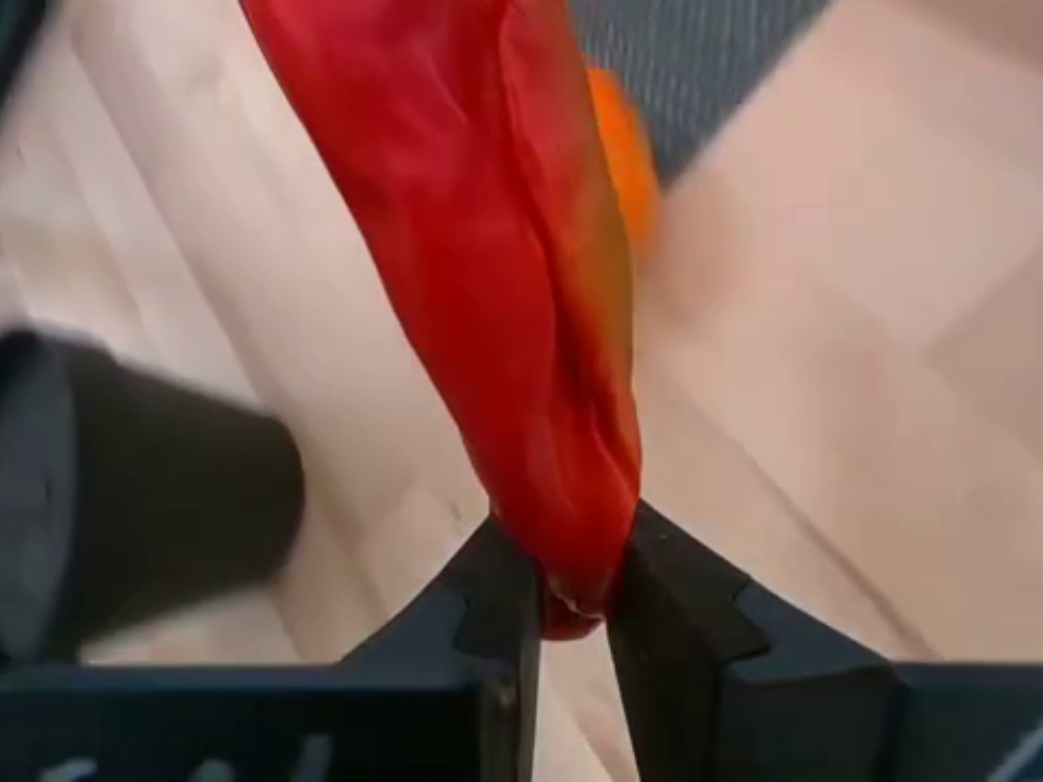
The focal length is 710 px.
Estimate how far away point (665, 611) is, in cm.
7.4
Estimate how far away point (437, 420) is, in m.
0.26
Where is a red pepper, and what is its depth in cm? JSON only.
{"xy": [435, 85], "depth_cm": 6.6}
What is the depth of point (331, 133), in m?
0.07
